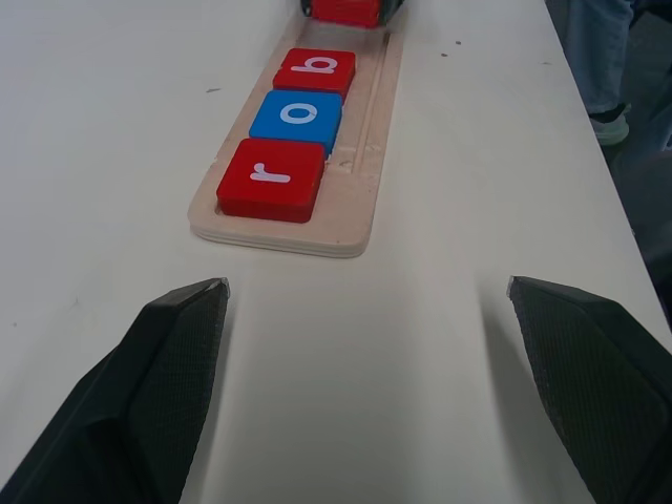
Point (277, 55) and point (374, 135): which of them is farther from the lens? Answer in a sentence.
Point (277, 55) is further away.
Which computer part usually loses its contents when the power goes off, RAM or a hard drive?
RAM
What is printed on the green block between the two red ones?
That block is blue, with a white letter o.
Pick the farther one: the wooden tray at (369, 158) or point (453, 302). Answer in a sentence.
The wooden tray at (369, 158) is the more distant one.
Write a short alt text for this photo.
Letter blocks sit in a wooden tray on a white table, seen between two dark gripper fingers.
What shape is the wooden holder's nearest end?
It is a straight edge with rounded corners.
